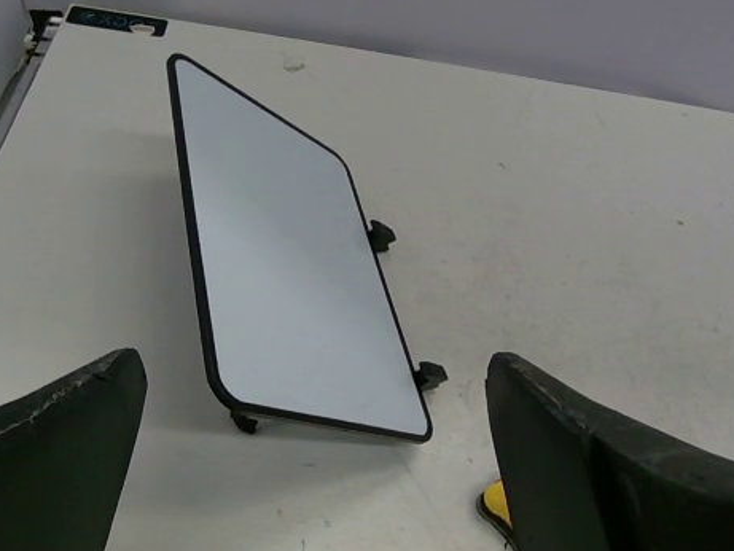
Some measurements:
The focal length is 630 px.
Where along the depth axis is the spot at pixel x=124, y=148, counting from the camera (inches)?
23.9 inches.

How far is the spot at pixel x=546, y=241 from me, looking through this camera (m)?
0.649 metres.

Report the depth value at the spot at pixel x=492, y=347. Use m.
0.559 metres.

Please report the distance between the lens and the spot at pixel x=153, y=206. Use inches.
22.6 inches.

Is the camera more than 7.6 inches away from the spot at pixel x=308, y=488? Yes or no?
Yes.

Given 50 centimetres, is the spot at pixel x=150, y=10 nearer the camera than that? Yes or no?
No.

